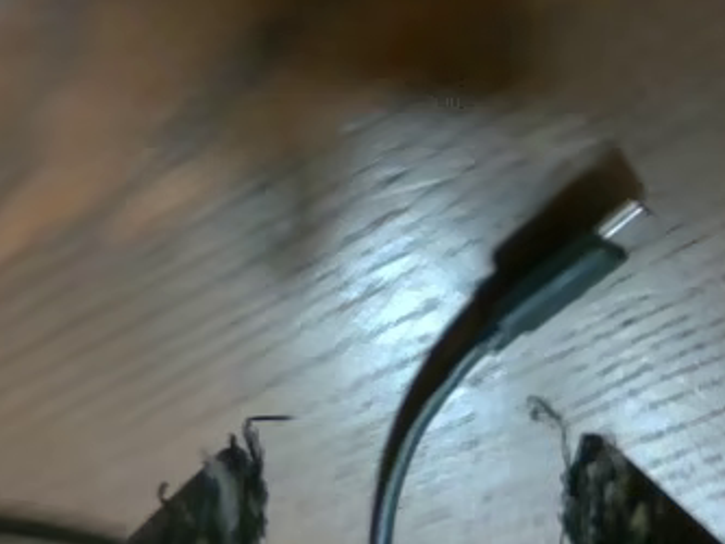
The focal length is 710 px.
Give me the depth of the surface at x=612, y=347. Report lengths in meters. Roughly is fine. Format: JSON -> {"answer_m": 0.12}
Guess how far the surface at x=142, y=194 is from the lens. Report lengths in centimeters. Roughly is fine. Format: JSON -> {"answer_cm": 12}
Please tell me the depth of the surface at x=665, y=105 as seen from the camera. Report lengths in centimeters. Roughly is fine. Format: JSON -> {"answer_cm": 10}
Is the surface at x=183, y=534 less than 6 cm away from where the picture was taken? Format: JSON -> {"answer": false}
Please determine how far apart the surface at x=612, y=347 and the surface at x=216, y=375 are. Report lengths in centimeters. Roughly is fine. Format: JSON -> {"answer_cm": 7}
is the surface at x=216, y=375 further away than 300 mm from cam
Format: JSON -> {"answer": false}
